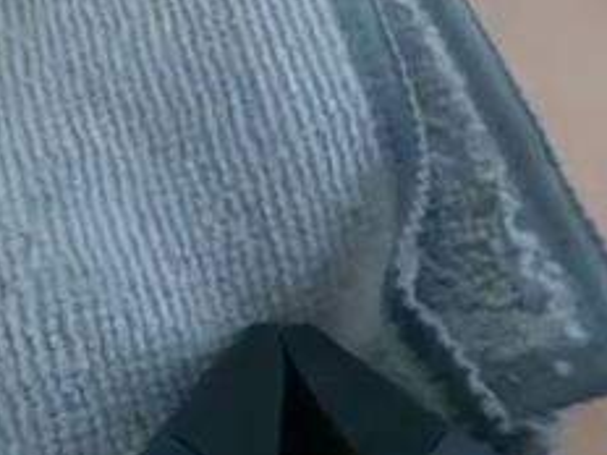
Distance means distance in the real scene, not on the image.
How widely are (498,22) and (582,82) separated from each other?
1.5 cm

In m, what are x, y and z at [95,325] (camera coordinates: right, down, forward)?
(-0.027, 0.013, 0.109)

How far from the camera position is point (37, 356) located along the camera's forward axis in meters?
0.11

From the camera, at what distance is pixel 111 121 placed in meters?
0.12

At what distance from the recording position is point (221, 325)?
0.11m

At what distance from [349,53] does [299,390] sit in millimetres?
52

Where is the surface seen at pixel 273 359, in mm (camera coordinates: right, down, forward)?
(-4, 14, 93)

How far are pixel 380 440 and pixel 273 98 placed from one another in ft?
0.19

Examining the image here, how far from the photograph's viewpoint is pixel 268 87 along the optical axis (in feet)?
0.39

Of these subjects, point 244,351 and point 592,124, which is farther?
point 592,124

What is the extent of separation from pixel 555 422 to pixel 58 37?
0.284 ft

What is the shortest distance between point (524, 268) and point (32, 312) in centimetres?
6.4

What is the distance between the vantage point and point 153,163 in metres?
0.12

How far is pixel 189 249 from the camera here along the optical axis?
0.371ft

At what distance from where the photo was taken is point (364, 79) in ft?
0.39

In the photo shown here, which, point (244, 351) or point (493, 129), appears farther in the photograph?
point (493, 129)

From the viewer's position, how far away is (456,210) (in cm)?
11.5

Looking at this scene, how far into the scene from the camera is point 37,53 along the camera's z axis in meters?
0.12

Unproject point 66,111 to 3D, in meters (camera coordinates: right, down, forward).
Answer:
(-0.034, -0.017, 0.120)

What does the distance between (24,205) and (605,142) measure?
83 mm
